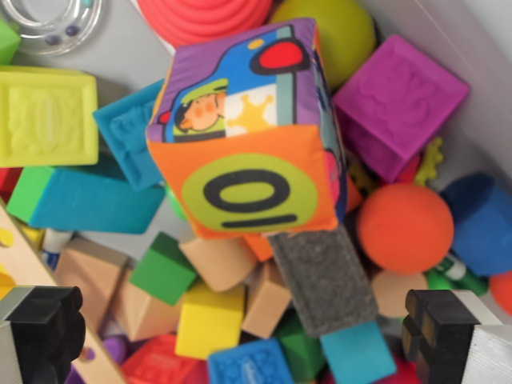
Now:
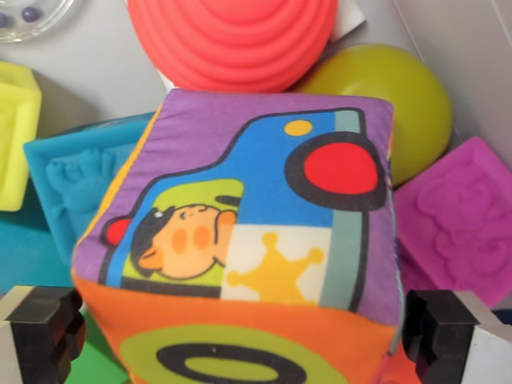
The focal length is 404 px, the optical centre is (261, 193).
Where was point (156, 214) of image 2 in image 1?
[183, 105]
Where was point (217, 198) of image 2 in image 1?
[214, 89]
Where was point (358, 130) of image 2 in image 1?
[289, 35]
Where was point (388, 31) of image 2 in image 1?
out of view
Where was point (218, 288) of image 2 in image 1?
[224, 130]
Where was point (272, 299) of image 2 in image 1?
[253, 129]
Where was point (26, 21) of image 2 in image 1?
[70, 36]
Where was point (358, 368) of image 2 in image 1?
[314, 166]
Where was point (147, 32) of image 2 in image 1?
[154, 16]
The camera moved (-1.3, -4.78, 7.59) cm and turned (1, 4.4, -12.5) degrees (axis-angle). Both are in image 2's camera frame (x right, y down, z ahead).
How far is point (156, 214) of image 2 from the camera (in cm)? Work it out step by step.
Same point in image 1: (183, 105)
Lens distortion: small
Corrected for the turn = (183, 105) rotated by (-1, -4.4, 12.5) degrees = (171, 93)
Shift in y = 93 − 214 = -121 px
Pixels from centre = 93 − 193 = -100 px
Depth = (focal length × move down − pixels from centre × move ahead) / shift = (404 × (-4.78) − (-100) × 7.59) / (-121) = (-1931.12 − (-759)) / (-121) = -1172.12 / (-121) = 9.7 cm
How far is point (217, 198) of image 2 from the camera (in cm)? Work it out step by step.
Same point in image 1: (214, 89)
Lens distortion: small
Corrected for the turn = (214, 89) rotated by (-1, -4.4, 12.5) degrees = (206, 84)
Shift in y = 84 − 198 = -114 px
Pixels from centre = 84 − 193 = -109 px
Depth = (focal length × move down − pixels from centre × move ahead) / shift = (404 × (-4.78) − (-109) × 7.59) / (-114) = (-1931.12 − (-827.31)) / (-114) = -1103.81 / (-114) = 9.7 cm
